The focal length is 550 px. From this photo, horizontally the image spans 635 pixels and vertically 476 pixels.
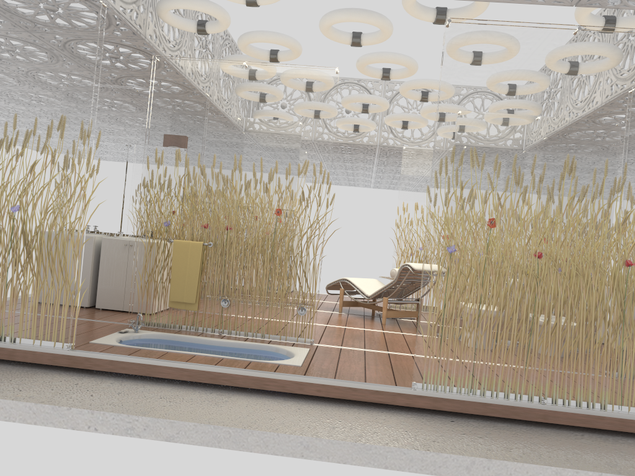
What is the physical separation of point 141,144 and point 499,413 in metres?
4.95

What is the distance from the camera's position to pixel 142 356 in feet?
13.4

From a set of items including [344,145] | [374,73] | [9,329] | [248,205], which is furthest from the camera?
[344,145]

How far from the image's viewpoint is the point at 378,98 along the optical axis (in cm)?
781

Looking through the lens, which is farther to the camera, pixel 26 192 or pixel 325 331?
pixel 325 331

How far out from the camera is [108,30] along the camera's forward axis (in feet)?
17.3

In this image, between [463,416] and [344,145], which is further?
[344,145]

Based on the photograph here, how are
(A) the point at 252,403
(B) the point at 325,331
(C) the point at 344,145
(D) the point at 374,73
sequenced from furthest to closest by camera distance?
(C) the point at 344,145 → (D) the point at 374,73 → (B) the point at 325,331 → (A) the point at 252,403

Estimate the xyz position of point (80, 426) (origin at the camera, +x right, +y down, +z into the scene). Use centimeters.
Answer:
(-143, 113, 331)

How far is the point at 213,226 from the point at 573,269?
3.12 meters

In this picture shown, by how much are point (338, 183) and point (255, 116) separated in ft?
39.5

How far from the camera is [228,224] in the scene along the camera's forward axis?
5.21 metres

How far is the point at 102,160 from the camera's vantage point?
660 cm

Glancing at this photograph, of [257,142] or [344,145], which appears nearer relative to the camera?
[257,142]

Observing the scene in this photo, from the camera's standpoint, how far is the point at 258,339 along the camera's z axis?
17.0 ft

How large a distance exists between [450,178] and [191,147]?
2600 millimetres

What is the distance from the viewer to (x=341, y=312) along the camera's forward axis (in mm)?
7647

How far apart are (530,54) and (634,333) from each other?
202 centimetres

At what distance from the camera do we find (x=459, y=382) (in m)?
3.79

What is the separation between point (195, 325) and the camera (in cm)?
523

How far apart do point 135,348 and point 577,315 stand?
129 inches

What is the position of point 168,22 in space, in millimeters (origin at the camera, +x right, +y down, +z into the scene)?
(-1478, -2144, 5471)

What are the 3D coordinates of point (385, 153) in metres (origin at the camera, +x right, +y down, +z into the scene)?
(1.33, -1.65, 10.73)
